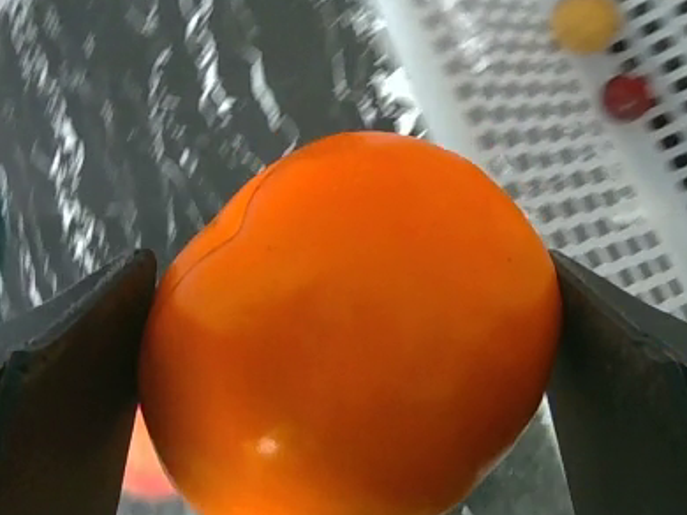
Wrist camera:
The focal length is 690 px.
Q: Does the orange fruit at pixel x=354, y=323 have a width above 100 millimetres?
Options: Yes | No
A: No
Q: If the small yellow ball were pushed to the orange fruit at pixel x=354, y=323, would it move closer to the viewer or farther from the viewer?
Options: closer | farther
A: closer
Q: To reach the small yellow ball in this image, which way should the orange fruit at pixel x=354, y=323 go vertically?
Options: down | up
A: up
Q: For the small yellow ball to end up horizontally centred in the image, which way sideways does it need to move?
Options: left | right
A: left
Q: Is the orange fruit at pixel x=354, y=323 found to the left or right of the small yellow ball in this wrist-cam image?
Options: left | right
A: left
